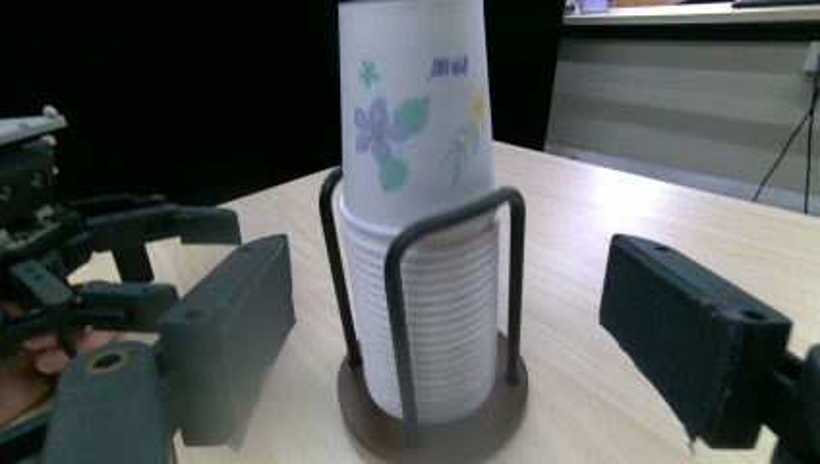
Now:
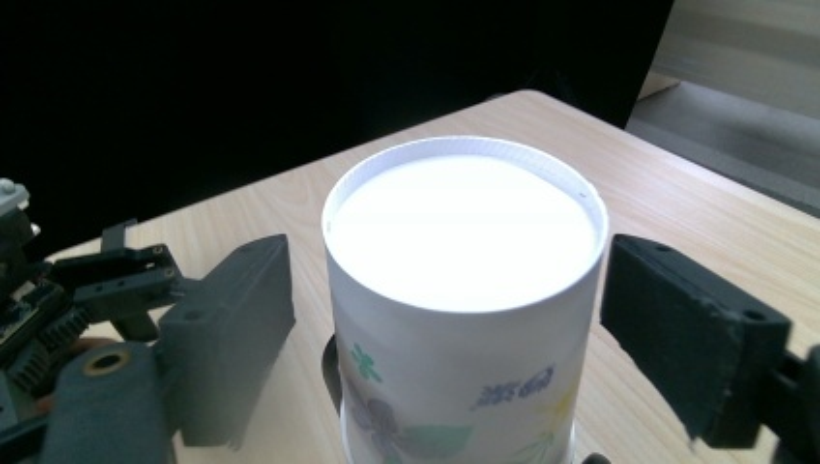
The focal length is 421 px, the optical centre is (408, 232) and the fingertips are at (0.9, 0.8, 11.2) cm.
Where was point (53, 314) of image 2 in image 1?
[68, 233]
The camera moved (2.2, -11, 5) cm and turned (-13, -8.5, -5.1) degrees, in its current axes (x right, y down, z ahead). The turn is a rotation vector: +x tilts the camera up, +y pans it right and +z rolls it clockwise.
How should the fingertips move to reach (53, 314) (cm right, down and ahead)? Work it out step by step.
Match in image 1: (68, 233)
Lens distortion: small
Corrected for the turn = (68, 233) rotated by (13, 8.5, 5.1) degrees = (157, 115)
Parallax in y = 115 - 314 = -199 px
Pixels from centre = 115 - 232 = -117 px
Depth = (focal length * move down - pixels from centre * move ahead) / parallax = (421 * (-11) - (-117) * 5) / (-199) = (-4631 - (-585)) / (-199) = -4046 / (-199) = 20.3 cm
Right of the camera ≈ -17.3 cm
Down from the camera ≈ 4.0 cm
Offset = (right, down, depth) - fingertips = (-17.3, 4.0, 20.3) - (0.9, 0.8, 11.2) = (-18.2, 3.2, 9.1) cm
Would closing now pinch that exact spot? no
